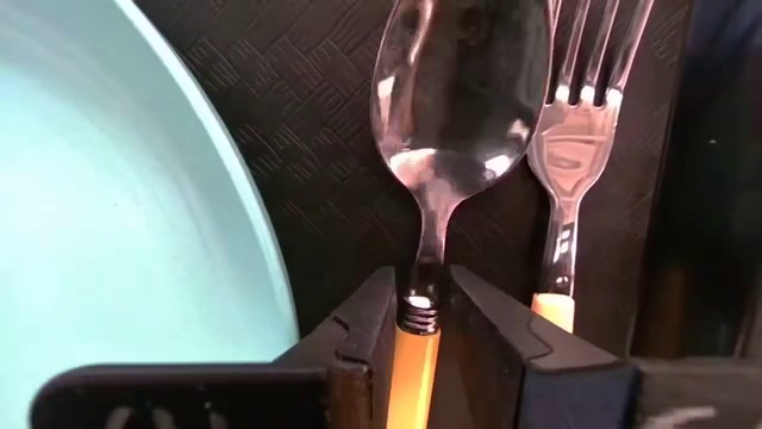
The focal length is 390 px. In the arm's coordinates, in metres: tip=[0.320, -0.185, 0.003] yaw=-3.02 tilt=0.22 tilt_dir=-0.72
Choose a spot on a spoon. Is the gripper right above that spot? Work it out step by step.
Spoon: pixel (463, 84)
Where the gripper would land: (425, 282)
Gap right in the image ≈ 0.008 m
Gap up in the image ≈ 0.052 m
Image right, in the arm's axes = (cos(yaw), sin(yaw)) = (cos(-3.02), sin(-3.02)) = (-0.993, -0.121)
Image up, in the arm's axes = (-sin(yaw), cos(yaw)) = (0.121, -0.993)
Move = gap right * image right + gap up * image up = 0.008 * (-0.993, -0.121) + 0.052 * (0.121, -0.993) = (-0.002, -0.053) m
New position = tip + move = (0.320, -0.185) + (-0.002, -0.053) = (0.318, -0.238) m
Distance to move = sqrt((-0.002)^2 + (-0.053)^2) = 0.053 m
Lined up (within 0.02 m)? 0.053 >= 0.02, so no
